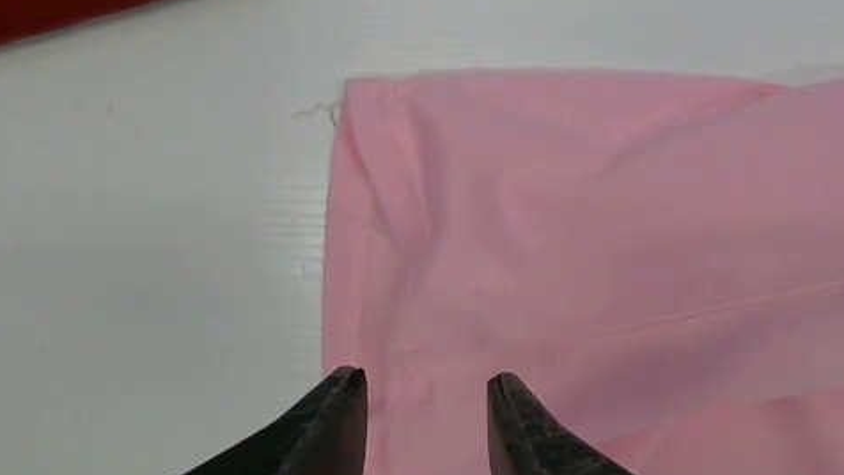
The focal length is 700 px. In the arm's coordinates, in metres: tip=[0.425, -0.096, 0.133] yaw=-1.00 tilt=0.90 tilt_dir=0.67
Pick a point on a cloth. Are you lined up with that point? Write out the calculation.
Cloth: at (749, 279)
Where the gripper would land if it went straight down: (476, 349)
Gap right in the picture ≈ 0.098 m
Gap up in the picture ≈ 0.025 m
Picture right, in the arm's axes = (cos(yaw), sin(yaw)) = (cos(-1.00), sin(-1.00)) = (0.540, -0.841)
Picture up, in the arm's axes = (-sin(yaw), cos(yaw)) = (0.841, 0.540)
Move = gap right * picture right + gap up * picture up = 0.098 * (0.540, -0.841) + 0.025 * (0.841, 0.540) = (0.074, -0.069) m
New position = tip + move = (0.425, -0.096) + (0.074, -0.069) = (0.499, -0.165) m
Length of the move = sqrt(0.074^2 + (-0.069)^2) = 0.101 m
Lined up (within 0.02 m)? 0.101 >= 0.02, so no
